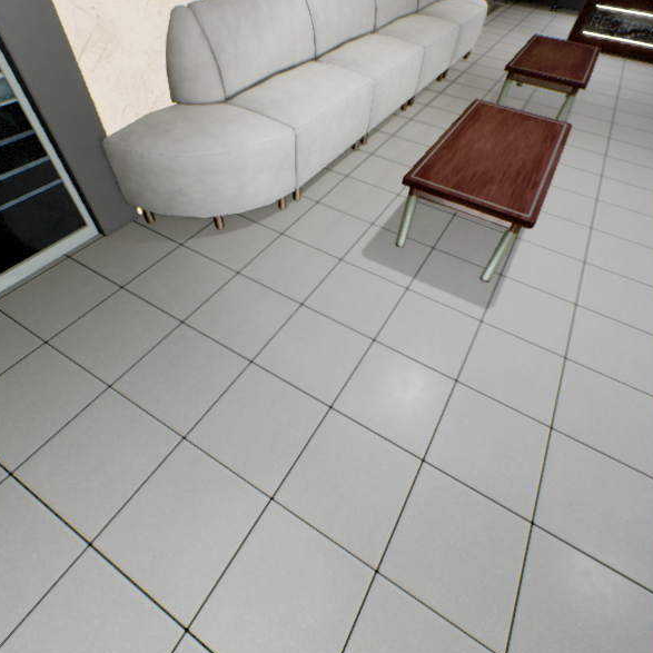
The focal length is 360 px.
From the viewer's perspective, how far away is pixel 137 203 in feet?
7.93

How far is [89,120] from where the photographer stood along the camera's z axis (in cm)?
208

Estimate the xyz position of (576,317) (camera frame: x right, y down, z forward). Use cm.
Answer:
(160, -6, 228)

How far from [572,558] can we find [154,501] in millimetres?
1738

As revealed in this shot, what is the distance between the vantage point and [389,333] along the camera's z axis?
211 centimetres

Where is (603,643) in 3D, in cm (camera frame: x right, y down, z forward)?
(101, 115, 129)

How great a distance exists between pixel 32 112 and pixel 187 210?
0.88 m

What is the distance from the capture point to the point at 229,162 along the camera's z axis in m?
2.20

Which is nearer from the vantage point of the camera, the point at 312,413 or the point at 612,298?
the point at 312,413

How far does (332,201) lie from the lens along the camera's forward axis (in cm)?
292

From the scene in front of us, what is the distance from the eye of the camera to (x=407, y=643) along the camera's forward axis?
1.26 m

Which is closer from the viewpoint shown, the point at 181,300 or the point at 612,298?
the point at 181,300

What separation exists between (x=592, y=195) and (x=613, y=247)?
77 centimetres

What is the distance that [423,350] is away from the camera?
6.72 feet

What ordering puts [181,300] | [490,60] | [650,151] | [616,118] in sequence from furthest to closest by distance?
1. [490,60]
2. [616,118]
3. [650,151]
4. [181,300]

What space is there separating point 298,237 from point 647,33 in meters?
7.35

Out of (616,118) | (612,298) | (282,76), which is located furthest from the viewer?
(616,118)

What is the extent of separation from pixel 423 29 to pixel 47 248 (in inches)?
173

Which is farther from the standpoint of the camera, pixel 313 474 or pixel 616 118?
pixel 616 118

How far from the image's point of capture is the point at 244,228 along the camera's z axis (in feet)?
8.67

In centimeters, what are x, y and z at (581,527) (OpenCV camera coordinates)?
(109, 86, 152)

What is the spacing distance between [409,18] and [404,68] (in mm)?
1493

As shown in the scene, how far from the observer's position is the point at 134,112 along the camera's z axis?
7.57 ft
